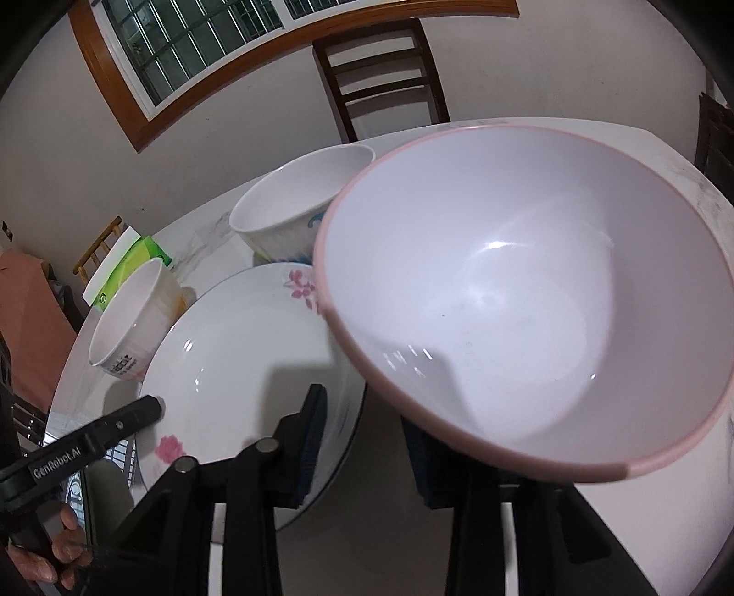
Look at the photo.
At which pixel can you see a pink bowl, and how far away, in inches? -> (528, 298), 5 in
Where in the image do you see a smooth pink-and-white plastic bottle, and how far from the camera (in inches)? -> no smooth pink-and-white plastic bottle in view
